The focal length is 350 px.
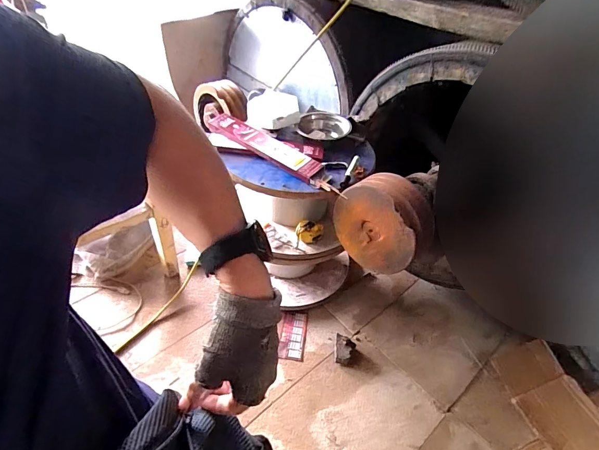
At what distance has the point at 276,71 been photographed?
51.72 inches

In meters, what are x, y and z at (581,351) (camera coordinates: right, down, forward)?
(0.706, 0.317, 0.854)

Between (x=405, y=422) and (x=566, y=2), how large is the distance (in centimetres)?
96.8

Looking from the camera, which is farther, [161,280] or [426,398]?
[161,280]

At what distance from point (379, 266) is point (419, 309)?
1.297ft

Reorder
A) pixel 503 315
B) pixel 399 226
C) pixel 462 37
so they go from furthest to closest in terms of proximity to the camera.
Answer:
1. pixel 503 315
2. pixel 462 37
3. pixel 399 226

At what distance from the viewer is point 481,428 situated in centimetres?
82.0

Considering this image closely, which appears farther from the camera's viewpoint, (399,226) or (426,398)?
(426,398)

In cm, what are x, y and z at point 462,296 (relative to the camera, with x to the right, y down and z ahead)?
(52.7, 23.4, 111.8)

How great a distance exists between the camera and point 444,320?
1.06m

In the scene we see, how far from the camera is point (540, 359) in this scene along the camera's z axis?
92.1 cm

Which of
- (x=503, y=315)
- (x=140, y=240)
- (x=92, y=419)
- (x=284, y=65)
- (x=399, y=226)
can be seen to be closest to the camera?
(x=92, y=419)

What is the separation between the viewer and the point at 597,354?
2.704 ft

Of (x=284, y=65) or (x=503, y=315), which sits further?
(x=284, y=65)

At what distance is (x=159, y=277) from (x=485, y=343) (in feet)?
3.28

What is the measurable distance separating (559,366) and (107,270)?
132.4 centimetres

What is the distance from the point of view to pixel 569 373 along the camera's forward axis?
2.967ft

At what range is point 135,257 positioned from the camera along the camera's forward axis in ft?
3.71

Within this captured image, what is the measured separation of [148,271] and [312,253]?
55.1 centimetres

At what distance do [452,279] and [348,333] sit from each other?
35.4 cm

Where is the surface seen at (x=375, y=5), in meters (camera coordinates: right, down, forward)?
(0.215, -0.621, 1.006)

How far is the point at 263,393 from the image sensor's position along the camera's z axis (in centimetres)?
34.4

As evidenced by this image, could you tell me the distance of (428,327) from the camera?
1.04 metres
